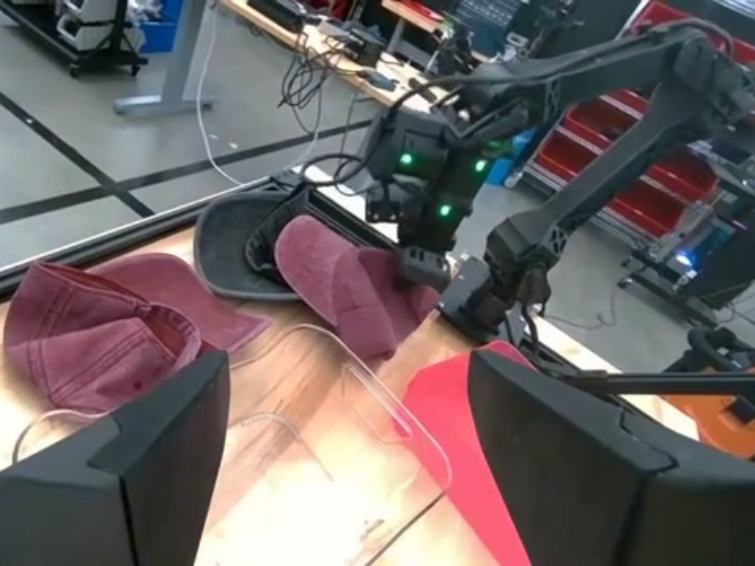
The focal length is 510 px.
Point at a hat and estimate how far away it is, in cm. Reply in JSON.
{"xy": [342, 275], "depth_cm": 57.4}
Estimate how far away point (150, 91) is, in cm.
308.2
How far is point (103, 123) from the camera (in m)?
2.596
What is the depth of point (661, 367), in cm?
301.0
